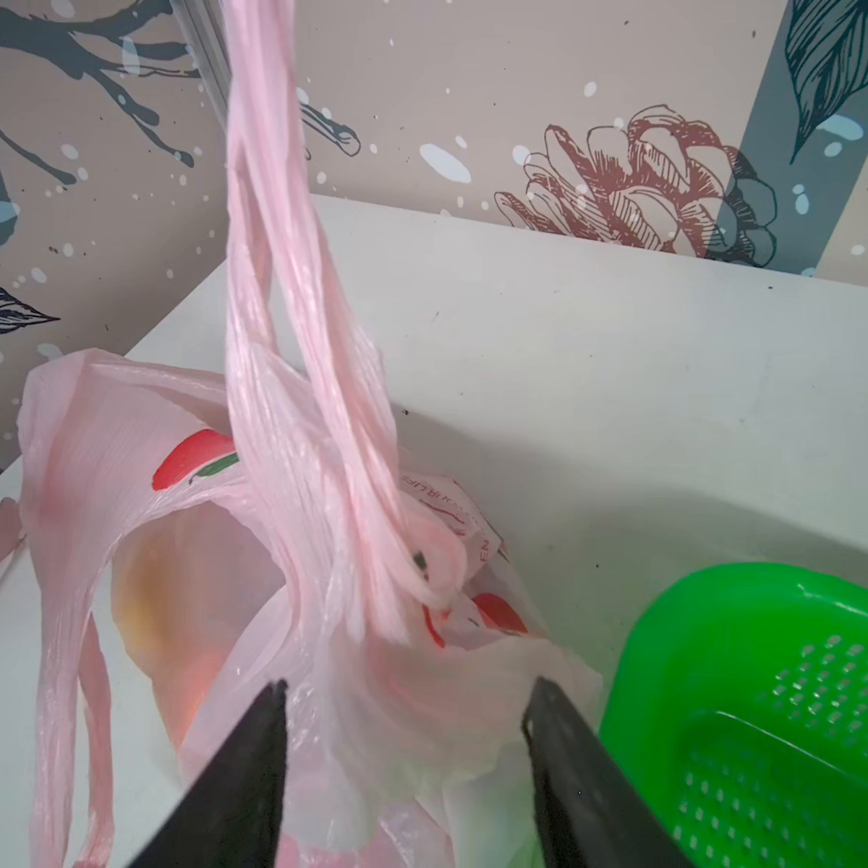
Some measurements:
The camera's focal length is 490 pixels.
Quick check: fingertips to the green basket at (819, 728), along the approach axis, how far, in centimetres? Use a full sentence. The approach-axis offset between the TCP and the green basket at (819, 728) is 8.1 centimetres.
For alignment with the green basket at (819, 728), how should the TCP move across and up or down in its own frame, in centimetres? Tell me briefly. You'd move 19.6 centimetres right and 13.5 centimetres down.
